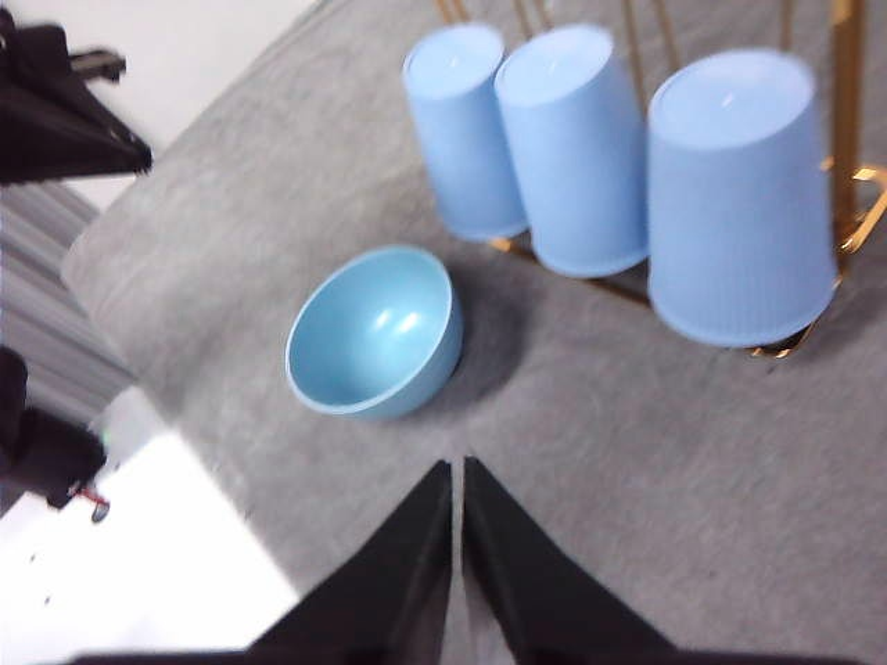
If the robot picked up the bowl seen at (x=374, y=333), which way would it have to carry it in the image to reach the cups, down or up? Up
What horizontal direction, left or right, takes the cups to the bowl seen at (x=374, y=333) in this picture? Left
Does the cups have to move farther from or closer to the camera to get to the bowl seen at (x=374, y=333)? Farther
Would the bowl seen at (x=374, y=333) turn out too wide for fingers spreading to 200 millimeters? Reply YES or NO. NO
